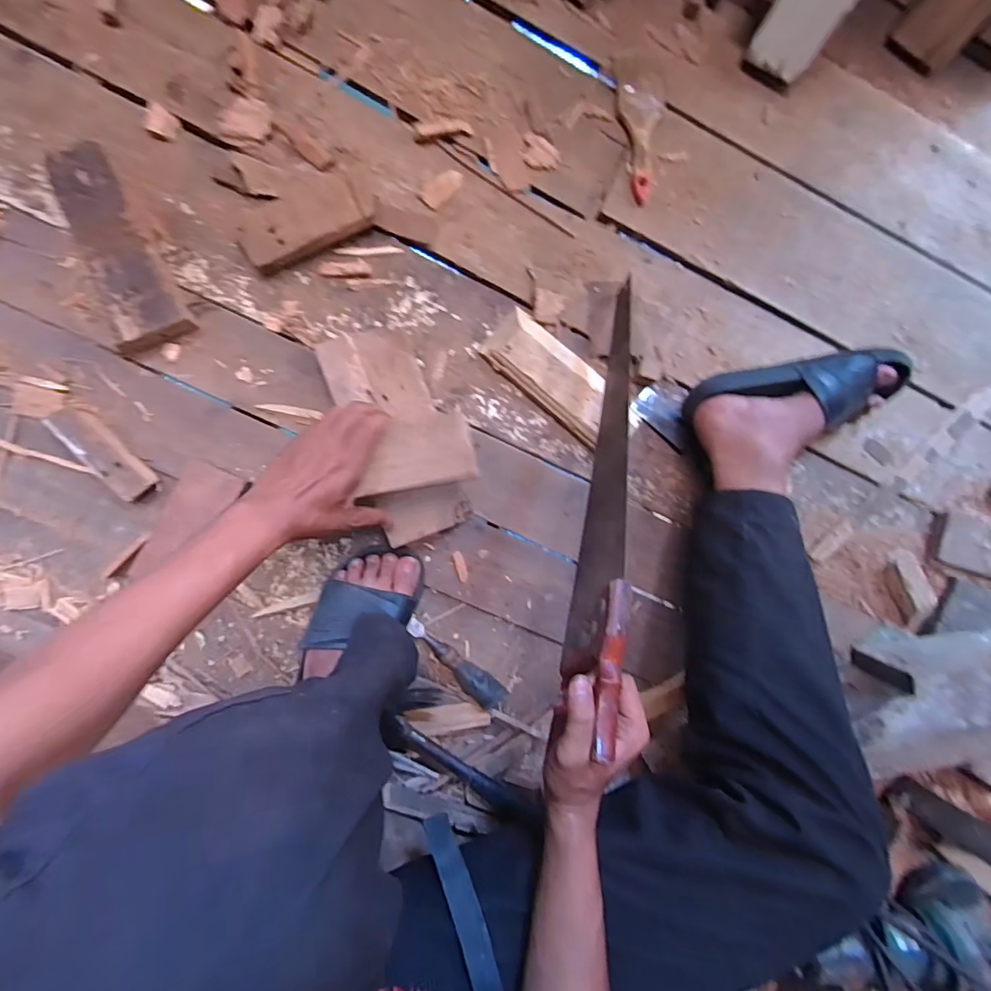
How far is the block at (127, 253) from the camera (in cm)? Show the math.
Opposite edges: (77, 142), (158, 347)
Physical size parallel to the image plane ≈ 25.2 cm
Size in the image = √((158 − 77)² + (347 − 142)²) = 220 px
Focal length ≈ 500 px
Distance = focal length × physical size / size in the image = 500 × 25.2 / 220 = 57.3 cm
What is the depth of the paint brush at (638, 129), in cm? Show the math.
Opposite edges: (630, 54), (644, 205)
Physical size parallel to the image plane ≈ 20.7 cm
Size in the image = √((644 − 630)² + (205 − 54)²) = 152 px
Distance = focal length × physical size / size in the image = 500 × 20.7 / 152 = 68.1 cm
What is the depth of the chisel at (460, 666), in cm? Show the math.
Opposite edges: (407, 627), (504, 705)
Physical size parallel to the image plane ≈ 16.0 cm
Size in the image = √((504 − 407)² + (705 − 627)²) = 124 px
Distance = focal length × physical size / size in the image = 500 × 16.0 / 124 = 64.5 cm
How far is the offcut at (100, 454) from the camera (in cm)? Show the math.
Opposite edges: (58, 410), (145, 496)
Physical size parallel to the image plane ≈ 13.9 cm
Size in the image = √((145 − 58)² + (496 − 410)²) = 122 px
Distance = focal length × physical size / size in the image = 500 × 13.9 / 122 = 57.0 cm
